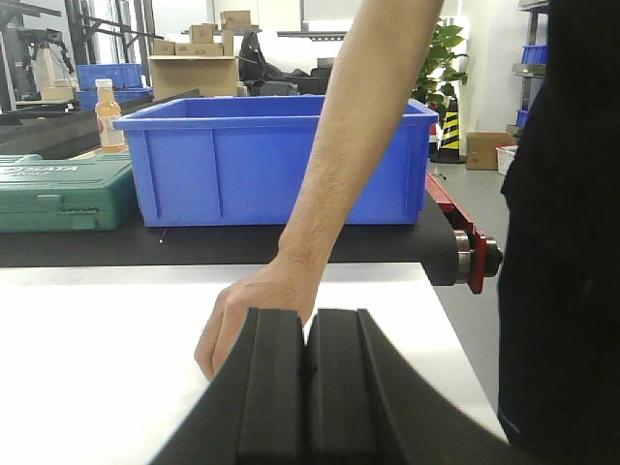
1. Can you tell how far the spot at 603,279 is from the camera in centimetres? Tell me briefly.
Its depth is about 46.8 centimeters.
2. How far is the spot at 274,105 from me, looking through this camera in centimetres? Tell me briefly.
Looks like 100.1 centimeters.
3. Let me know the depth of the spot at 263,246. In centimetres, please. Tell me briefly.
Around 72.8 centimeters.
4. distance from the spot at 263,246 to the spot at 371,58 in centimetres? Tell me briefly.
roughly 34.7 centimeters
5. Which sits closer to the camera, the spot at 295,326 or the spot at 28,363, in this frame? Tell me briefly.
It looks like the spot at 295,326 is nearer.
6. Camera distance of the spot at 371,58 in centimetres? Tell me briefly.
Somewhere near 47.9 centimeters.
